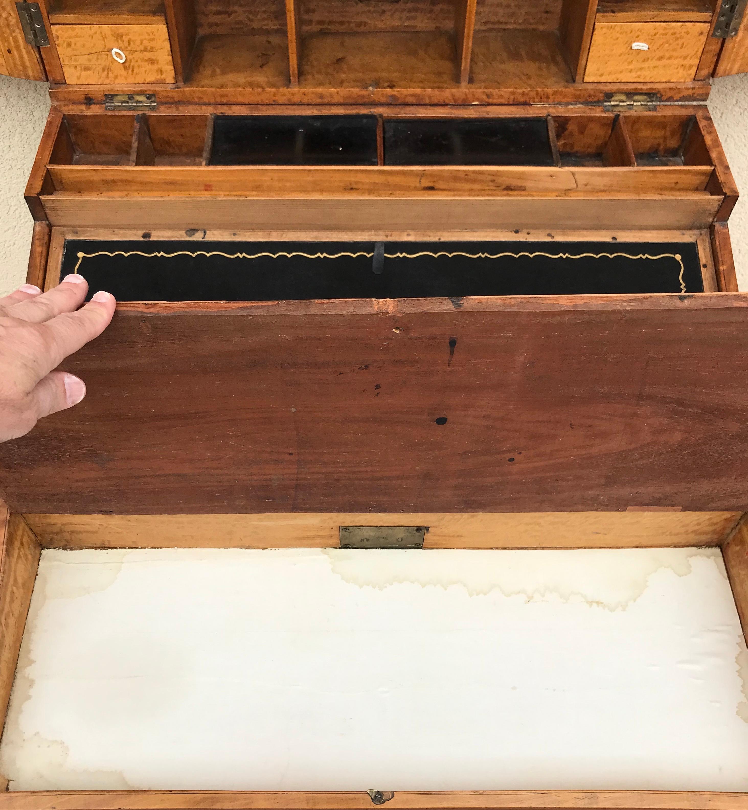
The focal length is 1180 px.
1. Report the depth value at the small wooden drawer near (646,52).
0.776 m
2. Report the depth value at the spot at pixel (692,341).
0.632 m
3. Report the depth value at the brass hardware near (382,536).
0.751 m
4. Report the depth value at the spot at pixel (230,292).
0.763 m
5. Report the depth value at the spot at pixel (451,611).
0.731 m
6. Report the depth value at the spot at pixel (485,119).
0.806 m
